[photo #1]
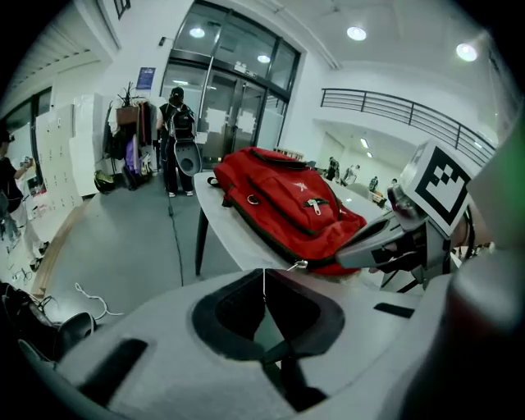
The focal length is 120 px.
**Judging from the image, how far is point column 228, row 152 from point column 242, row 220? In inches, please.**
133.7 inches.

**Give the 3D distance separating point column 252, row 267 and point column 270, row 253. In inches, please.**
1.5 inches.

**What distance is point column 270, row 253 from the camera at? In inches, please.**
7.7 inches.

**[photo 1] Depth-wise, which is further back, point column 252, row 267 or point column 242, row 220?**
Point column 242, row 220.

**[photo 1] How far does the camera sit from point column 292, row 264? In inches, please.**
7.1 inches.

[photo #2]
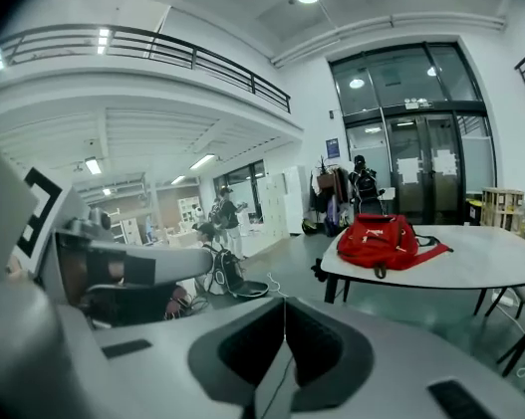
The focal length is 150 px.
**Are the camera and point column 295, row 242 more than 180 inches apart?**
No.

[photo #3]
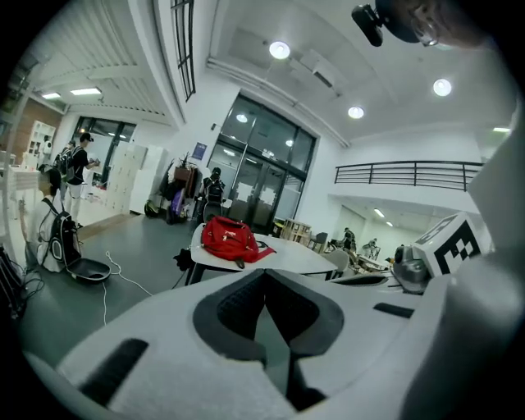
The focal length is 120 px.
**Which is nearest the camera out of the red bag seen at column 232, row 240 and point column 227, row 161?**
The red bag seen at column 232, row 240.

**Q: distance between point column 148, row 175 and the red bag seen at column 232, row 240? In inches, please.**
119.1 inches.

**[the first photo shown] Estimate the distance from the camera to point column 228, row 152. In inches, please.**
123.5 inches.

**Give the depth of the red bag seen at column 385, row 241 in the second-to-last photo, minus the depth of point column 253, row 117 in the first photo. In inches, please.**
-96.3 inches.

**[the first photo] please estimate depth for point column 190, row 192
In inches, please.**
66.4 inches.

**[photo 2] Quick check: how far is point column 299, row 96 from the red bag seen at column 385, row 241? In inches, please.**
169.0 inches.

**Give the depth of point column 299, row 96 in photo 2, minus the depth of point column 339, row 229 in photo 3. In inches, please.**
-81.9 inches.

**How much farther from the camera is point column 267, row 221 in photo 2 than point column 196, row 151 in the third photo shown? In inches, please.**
50.8 inches.

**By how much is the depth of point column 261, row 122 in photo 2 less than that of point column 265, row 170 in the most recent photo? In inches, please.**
58.2 inches.

